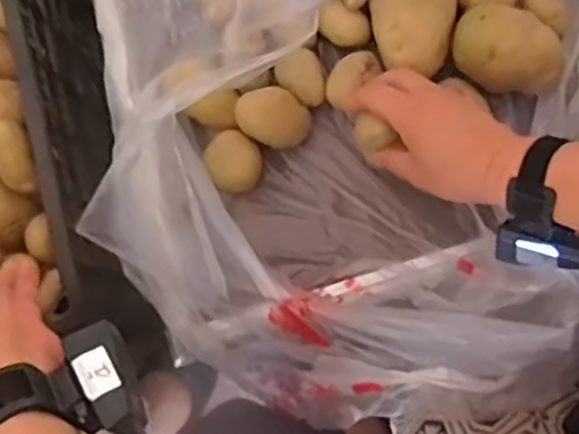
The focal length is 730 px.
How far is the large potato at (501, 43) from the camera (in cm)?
65.2
